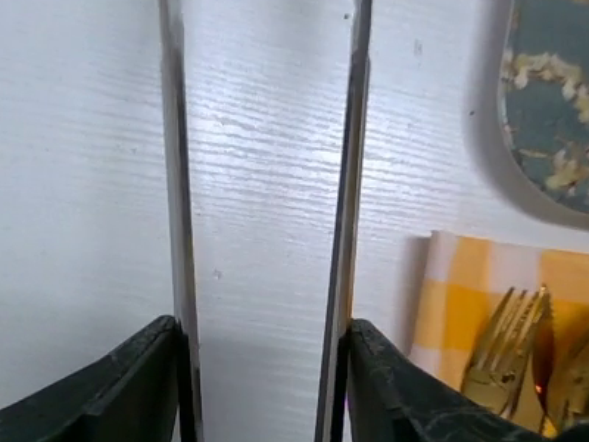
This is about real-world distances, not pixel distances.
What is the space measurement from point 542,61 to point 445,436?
22.0 centimetres

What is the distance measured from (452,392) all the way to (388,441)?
1.6 centimetres

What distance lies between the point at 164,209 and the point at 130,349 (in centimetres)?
11.9

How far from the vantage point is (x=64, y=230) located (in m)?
0.22

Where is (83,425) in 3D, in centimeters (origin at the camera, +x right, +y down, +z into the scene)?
(-3.0, 2.9, 7.9)

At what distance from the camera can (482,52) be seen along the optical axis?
0.25 metres

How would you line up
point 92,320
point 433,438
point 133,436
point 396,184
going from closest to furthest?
point 433,438
point 133,436
point 92,320
point 396,184

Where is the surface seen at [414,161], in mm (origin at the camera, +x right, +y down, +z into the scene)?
(50, -24, 244)

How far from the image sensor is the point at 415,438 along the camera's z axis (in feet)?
0.23

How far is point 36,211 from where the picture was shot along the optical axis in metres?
0.22

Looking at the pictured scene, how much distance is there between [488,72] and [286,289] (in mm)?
125

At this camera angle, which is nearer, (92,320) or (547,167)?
(92,320)

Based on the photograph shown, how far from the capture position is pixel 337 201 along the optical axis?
23.9 centimetres

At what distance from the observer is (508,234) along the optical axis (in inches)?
9.79

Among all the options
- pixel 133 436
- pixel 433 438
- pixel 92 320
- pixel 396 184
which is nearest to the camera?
pixel 433 438

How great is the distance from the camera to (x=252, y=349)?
231 mm

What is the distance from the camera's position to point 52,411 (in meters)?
0.08

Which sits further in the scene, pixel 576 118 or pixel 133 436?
pixel 576 118

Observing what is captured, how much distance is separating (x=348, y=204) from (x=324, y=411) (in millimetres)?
86

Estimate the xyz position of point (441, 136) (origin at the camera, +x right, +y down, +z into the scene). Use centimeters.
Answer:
(6.1, -3.5, 24.6)

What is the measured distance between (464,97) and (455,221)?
2.05 inches

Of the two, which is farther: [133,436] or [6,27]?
[6,27]

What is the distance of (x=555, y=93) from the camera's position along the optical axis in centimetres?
25.1
